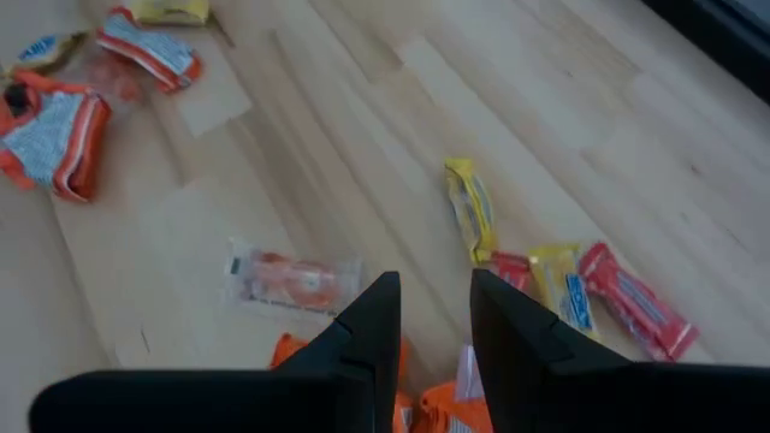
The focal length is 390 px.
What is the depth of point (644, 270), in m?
0.200
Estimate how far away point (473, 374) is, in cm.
18.1
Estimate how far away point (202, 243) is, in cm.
22.1
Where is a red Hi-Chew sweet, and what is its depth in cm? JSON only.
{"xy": [664, 332], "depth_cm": 18.5}
